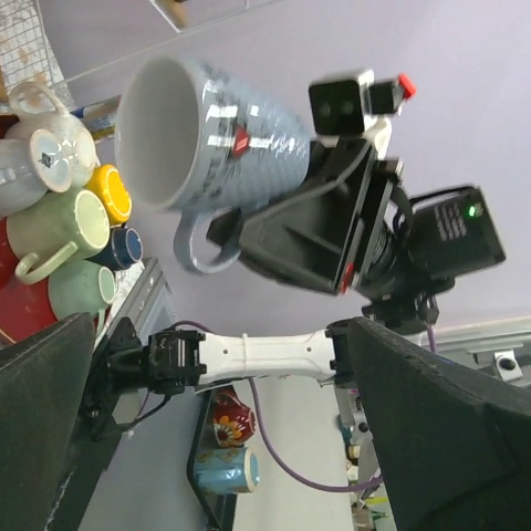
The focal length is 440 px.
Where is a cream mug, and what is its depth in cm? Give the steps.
Pixel: (69, 129)
Edges: (8, 100), (96, 162)
Apparent span = sqrt((96 - 8)^2 + (162 - 100)^2) = 108 px
Actual span: about 12.3 cm
Depth = focal length * actual span / apparent span = 440 * 12.3 / 108 = 50.1 cm
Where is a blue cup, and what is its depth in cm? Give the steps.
Pixel: (228, 470)
Edges: (195, 474), (258, 469)
Apparent span = sqrt((258 - 195)^2 + (474 - 469)^2) = 63 px
Actual span: about 12.6 cm
Depth = focal length * actual span / apparent span = 440 * 12.6 / 63 = 88.0 cm
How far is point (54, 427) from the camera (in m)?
0.115
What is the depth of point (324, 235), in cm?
27.0
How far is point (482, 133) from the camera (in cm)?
68.0
